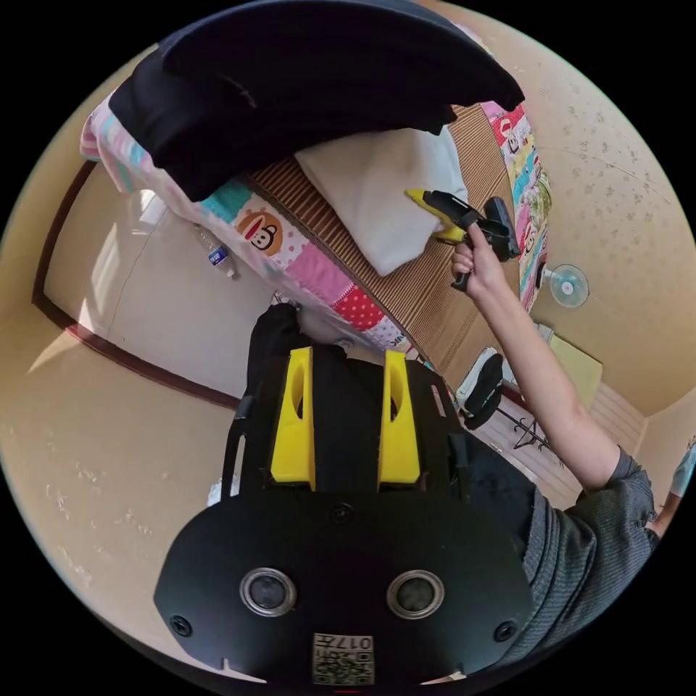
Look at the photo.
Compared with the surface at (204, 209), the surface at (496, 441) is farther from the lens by 2174 mm.
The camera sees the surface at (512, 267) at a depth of 892 mm.
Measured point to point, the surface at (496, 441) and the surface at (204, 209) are 3598 mm apart.
